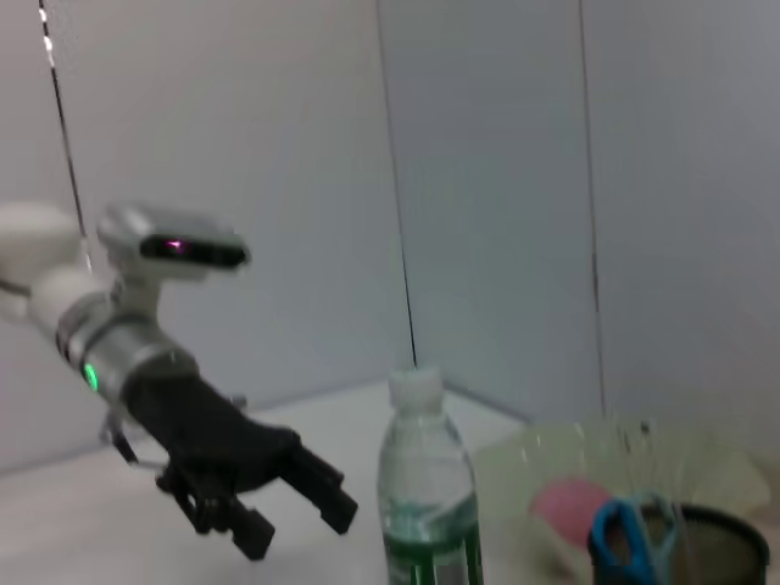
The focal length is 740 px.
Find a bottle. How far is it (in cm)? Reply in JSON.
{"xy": [428, 500], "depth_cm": 42.6}
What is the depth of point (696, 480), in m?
0.58
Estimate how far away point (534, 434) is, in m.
0.65
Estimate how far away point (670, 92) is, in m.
0.56
